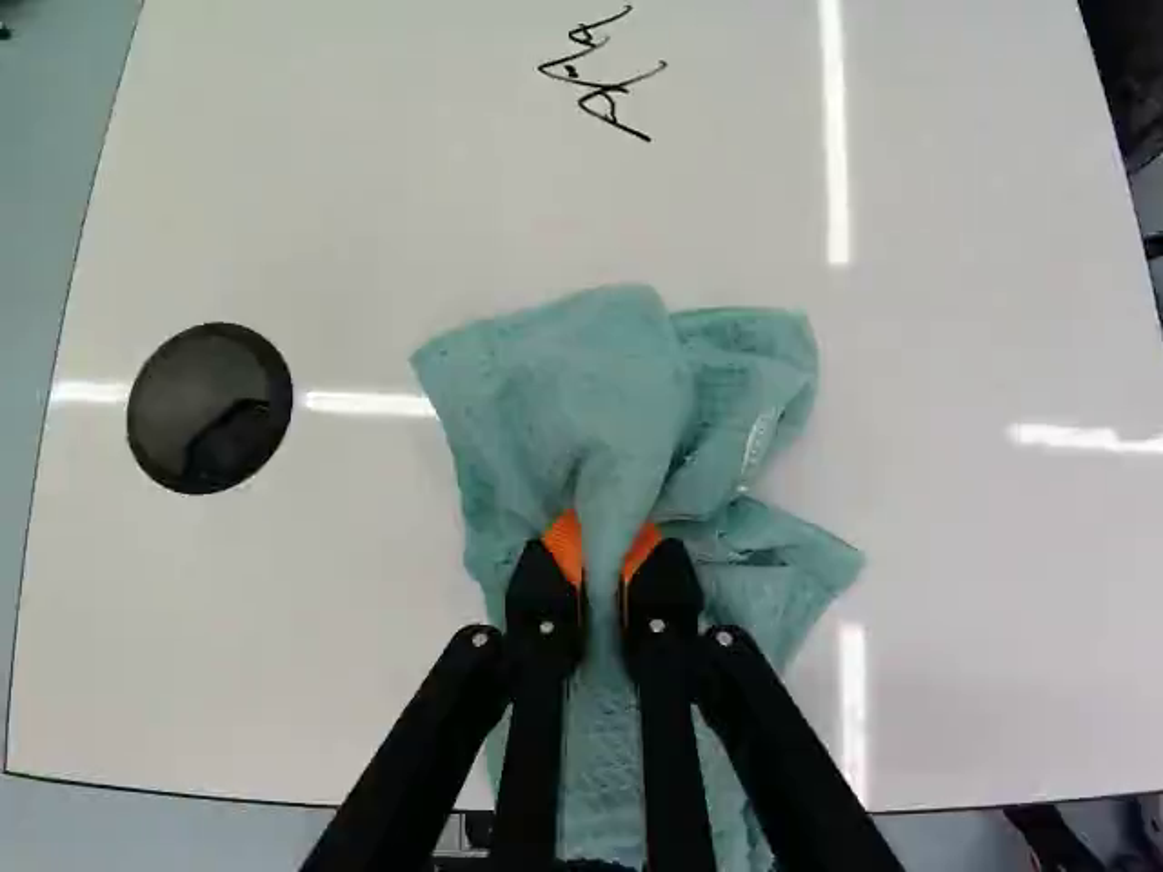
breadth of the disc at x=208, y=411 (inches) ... 4
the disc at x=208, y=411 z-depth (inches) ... 9
